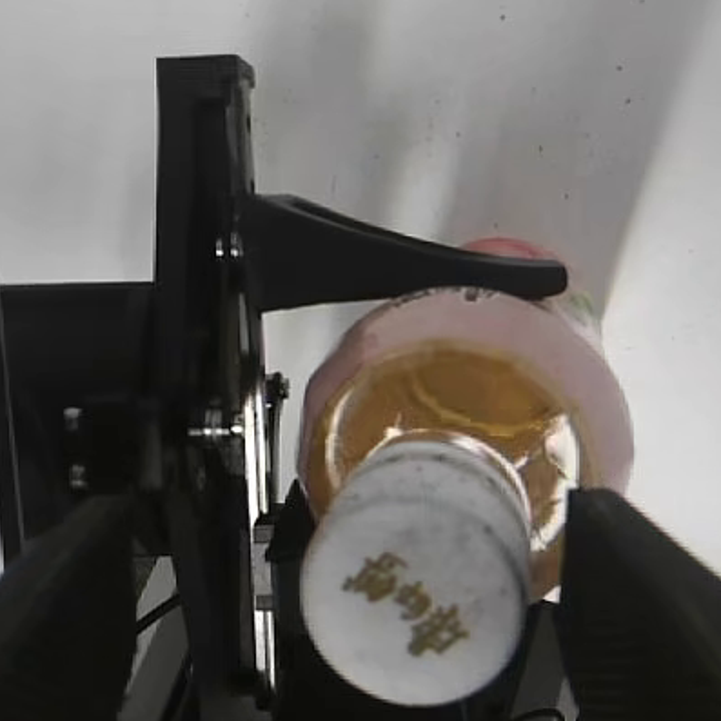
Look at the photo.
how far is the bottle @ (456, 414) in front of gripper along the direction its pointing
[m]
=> 0.026m.
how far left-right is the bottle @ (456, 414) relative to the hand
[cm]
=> Right: 1.8cm.
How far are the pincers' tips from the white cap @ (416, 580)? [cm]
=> 1.7cm.
